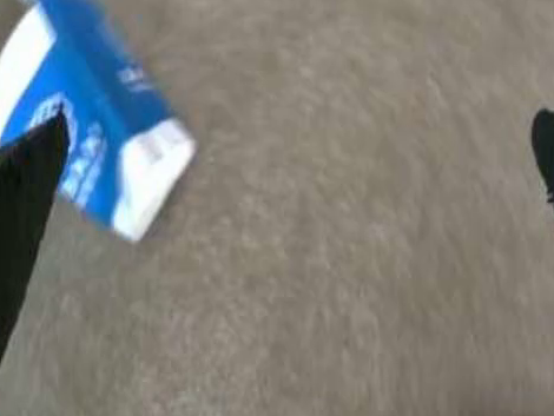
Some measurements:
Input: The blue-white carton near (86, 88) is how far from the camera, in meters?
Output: 0.302
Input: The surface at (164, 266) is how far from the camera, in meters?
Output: 0.341
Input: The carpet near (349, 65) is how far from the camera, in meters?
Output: 0.368
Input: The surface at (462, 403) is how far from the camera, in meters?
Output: 0.333
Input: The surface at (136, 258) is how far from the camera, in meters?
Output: 0.341
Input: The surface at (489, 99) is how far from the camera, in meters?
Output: 0.367
